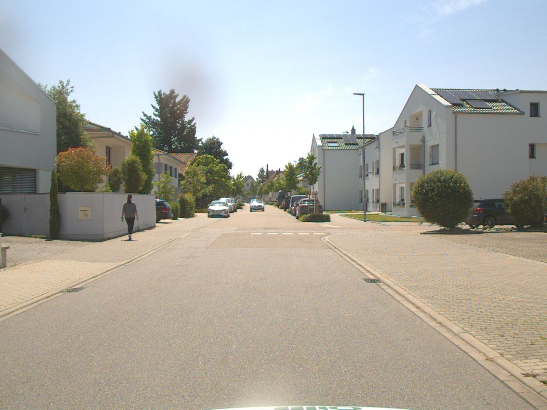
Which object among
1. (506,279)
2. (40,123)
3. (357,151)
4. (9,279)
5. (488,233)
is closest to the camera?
(506,279)

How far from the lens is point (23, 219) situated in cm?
2227

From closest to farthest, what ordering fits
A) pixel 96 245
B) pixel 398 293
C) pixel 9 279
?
pixel 398 293 < pixel 9 279 < pixel 96 245

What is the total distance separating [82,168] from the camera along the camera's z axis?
24.9 metres

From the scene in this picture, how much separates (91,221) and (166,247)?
14.2 feet

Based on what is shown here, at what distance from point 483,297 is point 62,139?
2482 centimetres

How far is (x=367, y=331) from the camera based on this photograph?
6.54 meters

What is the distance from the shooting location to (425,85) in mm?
43985

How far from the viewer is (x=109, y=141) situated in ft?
137

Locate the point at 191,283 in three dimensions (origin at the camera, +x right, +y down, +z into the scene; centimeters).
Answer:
(-157, 143, 1062)

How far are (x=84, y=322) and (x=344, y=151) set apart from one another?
62.8 metres

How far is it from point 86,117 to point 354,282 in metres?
24.7

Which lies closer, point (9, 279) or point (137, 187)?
point (9, 279)

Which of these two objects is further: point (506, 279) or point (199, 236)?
point (199, 236)

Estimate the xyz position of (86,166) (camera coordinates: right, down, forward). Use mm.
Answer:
(-8360, -1627, 24927)

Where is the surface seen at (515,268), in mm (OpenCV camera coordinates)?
(5143, 1280, 11623)

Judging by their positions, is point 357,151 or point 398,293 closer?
point 398,293

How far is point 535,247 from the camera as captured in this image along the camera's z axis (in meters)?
15.5

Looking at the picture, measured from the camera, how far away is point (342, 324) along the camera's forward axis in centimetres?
696

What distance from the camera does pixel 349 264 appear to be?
13.3 metres

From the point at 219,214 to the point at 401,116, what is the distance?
1808 centimetres

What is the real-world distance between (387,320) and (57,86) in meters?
26.8

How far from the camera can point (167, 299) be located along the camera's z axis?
882 cm
